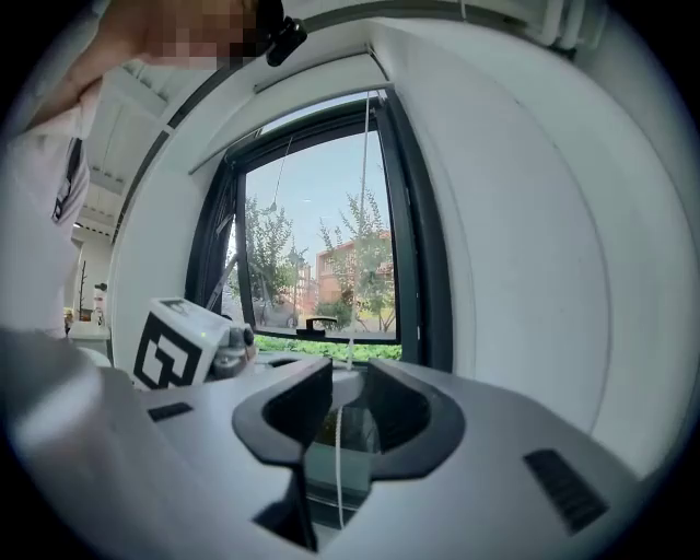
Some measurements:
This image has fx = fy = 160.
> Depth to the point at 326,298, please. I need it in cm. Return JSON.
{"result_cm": 57.5}
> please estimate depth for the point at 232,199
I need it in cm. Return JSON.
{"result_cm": 60.8}
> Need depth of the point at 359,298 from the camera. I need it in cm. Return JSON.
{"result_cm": 54.2}
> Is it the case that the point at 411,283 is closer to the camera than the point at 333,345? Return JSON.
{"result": true}
